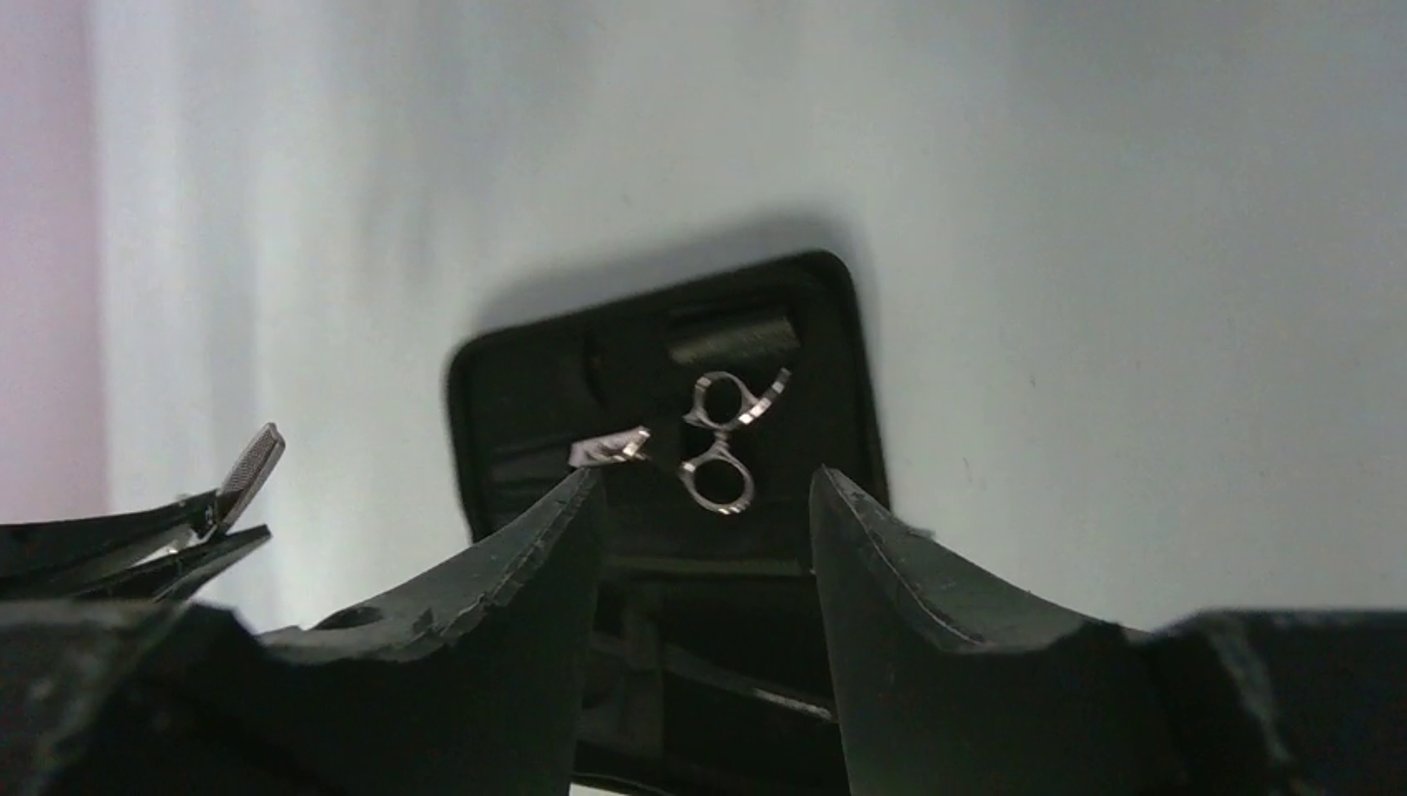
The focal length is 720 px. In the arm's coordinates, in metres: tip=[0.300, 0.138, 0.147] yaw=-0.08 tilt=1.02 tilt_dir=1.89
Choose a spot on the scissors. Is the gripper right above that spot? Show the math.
Scissors: pixel (613, 448)
Going straight down, the gripper lands at: (901, 452)
Offset right in the picture ≈ -0.123 m
Offset up in the picture ≈ -0.001 m
Picture right, in the arm's axes = (cos(yaw), sin(yaw)) = (cos(-0.08), sin(-0.08)) = (0.997, -0.080)
Picture up, in the arm's axes = (-sin(yaw), cos(yaw)) = (0.080, 0.997)
Move = offset right × picture right + offset up × picture up = -0.123 × (0.997, -0.080) + (-0.001) × (0.080, 0.997) = (-0.123, 0.009) m
Goal = tip + move = (0.300, 0.138) + (-0.123, 0.009) = (0.177, 0.147) m
Length of the move = √((-0.123)² + 0.009²) = 0.123 m
Lined up (within 0.02 m)? 0.123 ≥ 0.02, so no
